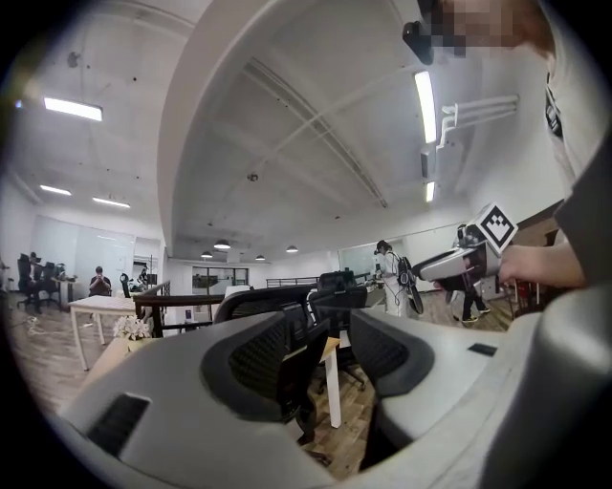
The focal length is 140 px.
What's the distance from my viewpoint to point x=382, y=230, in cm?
480 centimeters.
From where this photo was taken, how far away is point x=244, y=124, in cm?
177 centimeters.
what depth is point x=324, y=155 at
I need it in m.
2.64 meters.
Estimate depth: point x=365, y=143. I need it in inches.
90 inches.
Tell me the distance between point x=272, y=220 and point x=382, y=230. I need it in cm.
409 centimeters.
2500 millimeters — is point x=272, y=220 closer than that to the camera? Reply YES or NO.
NO.
